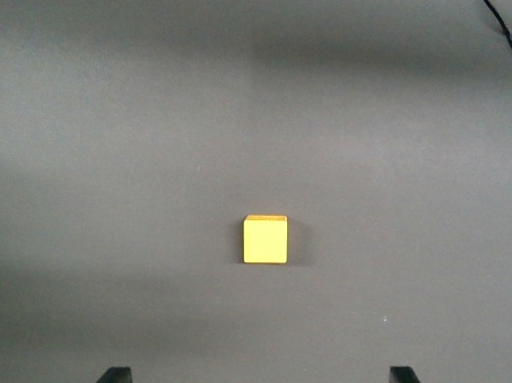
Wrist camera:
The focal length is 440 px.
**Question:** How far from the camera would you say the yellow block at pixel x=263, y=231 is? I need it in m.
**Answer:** 0.506 metres

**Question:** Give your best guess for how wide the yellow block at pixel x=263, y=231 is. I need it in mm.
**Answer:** 48 millimetres

